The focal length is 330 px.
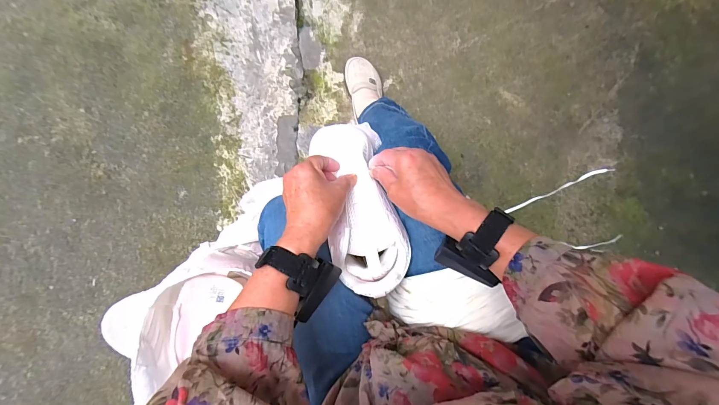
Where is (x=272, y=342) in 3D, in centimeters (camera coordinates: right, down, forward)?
(-7.4, 12.0, 27.9)

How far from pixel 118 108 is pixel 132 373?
0.859 meters

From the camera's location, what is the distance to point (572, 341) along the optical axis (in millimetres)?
263

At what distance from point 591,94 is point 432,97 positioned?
40.6 centimetres

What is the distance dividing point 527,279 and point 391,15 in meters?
0.818

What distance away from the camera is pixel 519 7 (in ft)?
2.823

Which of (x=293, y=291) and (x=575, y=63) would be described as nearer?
(x=293, y=291)

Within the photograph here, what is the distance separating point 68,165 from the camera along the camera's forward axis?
3.141 ft

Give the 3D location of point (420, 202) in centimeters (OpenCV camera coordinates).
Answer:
(6.2, 0.0, 33.2)

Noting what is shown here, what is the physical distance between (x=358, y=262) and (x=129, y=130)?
2.814 feet

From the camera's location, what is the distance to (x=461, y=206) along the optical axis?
1.048 ft

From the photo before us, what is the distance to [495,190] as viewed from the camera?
33.38 inches

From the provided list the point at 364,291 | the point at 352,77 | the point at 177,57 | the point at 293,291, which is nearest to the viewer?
the point at 293,291

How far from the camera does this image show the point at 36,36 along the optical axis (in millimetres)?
960

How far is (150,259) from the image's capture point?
897 millimetres

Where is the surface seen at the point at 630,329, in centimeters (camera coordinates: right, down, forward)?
(19.1, 8.9, 23.0)

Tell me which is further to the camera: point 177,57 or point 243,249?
point 177,57

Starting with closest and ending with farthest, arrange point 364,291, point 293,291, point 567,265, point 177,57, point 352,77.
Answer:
1. point 567,265
2. point 293,291
3. point 364,291
4. point 352,77
5. point 177,57

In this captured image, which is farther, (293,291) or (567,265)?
(293,291)

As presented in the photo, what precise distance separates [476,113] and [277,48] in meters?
0.557

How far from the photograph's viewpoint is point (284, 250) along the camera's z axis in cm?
31.0

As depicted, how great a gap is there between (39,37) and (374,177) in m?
1.198

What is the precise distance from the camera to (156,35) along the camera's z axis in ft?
3.014
